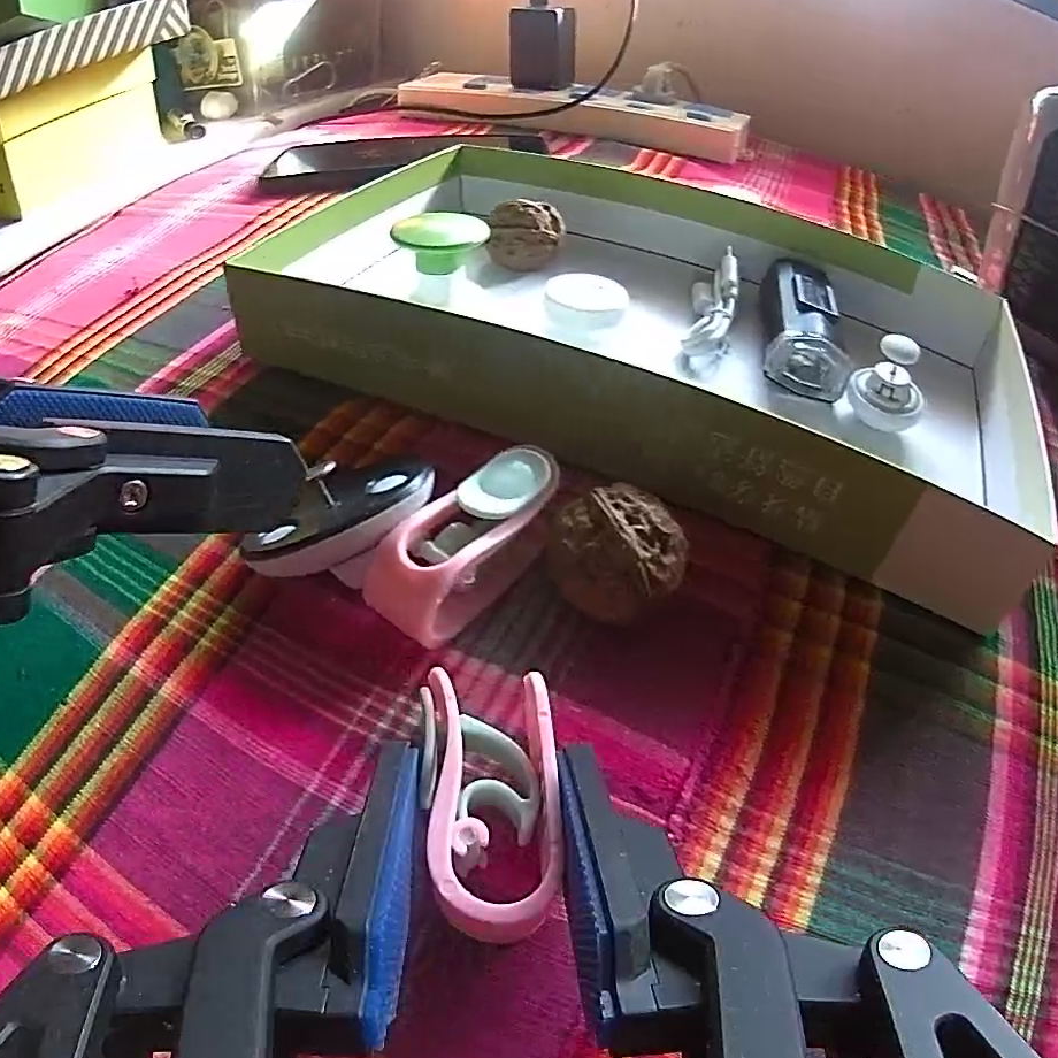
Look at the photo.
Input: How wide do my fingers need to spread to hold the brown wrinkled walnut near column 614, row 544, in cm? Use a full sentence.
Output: The span of the brown wrinkled walnut near column 614, row 544 from edge to edge is 2.7 cm.
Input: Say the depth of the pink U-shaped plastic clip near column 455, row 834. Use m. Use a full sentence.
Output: The range from the camera to the pink U-shaped plastic clip near column 455, row 834 is 0.107 m.
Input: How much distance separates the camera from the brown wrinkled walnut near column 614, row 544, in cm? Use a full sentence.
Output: The camera is separated from the brown wrinkled walnut near column 614, row 544 by 13.8 cm.
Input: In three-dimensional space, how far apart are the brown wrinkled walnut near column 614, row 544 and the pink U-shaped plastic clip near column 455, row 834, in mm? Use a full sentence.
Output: distance from the brown wrinkled walnut near column 614, row 544 to the pink U-shaped plastic clip near column 455, row 834 is roughly 64 mm
